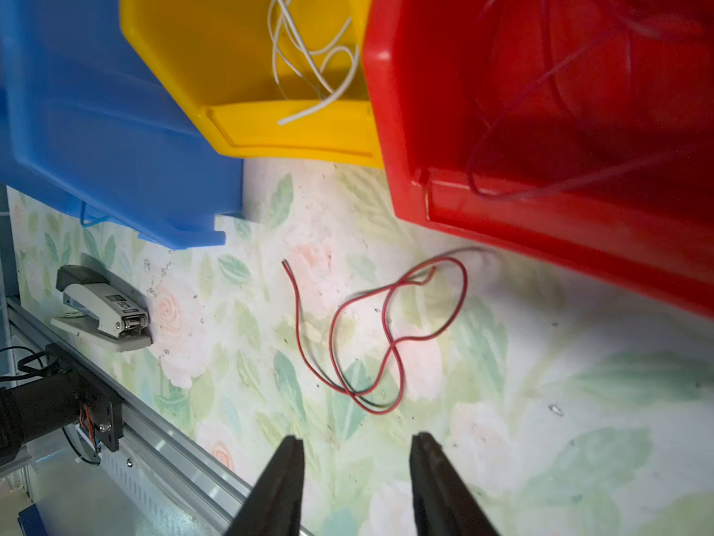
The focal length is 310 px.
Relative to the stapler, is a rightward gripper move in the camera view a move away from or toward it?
away from
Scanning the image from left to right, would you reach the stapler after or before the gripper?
before
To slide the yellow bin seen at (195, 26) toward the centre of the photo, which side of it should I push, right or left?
left
